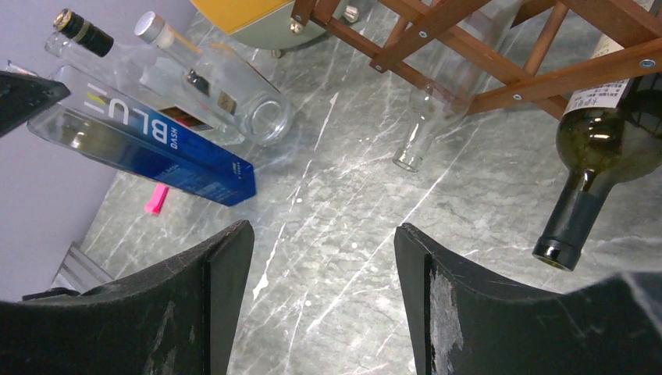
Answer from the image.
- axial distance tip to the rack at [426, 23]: 199 millimeters
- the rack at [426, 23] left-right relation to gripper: right
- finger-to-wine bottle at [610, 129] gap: 235 millimeters
